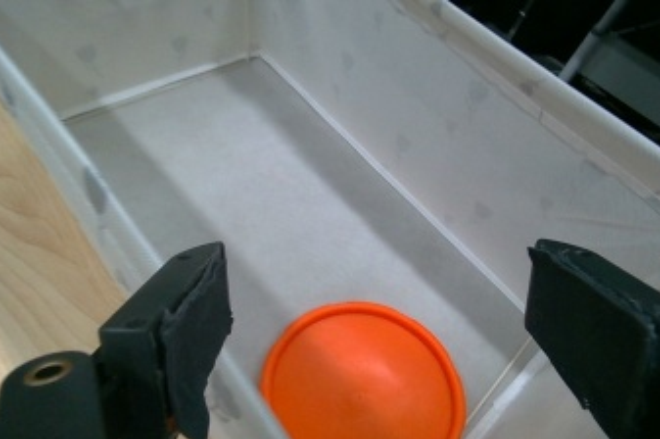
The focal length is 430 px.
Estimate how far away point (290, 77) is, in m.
0.498
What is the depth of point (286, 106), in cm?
47.8
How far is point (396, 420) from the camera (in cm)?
31.7
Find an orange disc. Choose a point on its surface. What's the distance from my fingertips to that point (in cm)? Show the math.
Where the fingertips would meet: pixel (377, 259), depth ≈ 11.2 cm
Orange disc: pixel (363, 389), depth ≈ 32.5 cm
Forward = object depth - fingertip depth = 32.5 - 11.2 = 21.3 cm
Right of the fingertips ≈ 0.6 cm
Down from the fingertips ≈ 11.1 cm
Distance = sqrt(forward^2 + right^2 + down^2) = sqrt(21.3^2 + 0.6^2 + 11.1^2) = 24.0 cm
